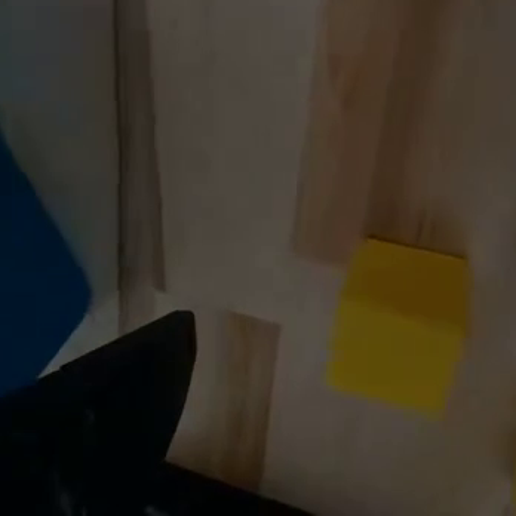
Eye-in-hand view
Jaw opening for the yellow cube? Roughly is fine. About 0.03 metres.
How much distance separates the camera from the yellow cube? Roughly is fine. About 0.11 metres.
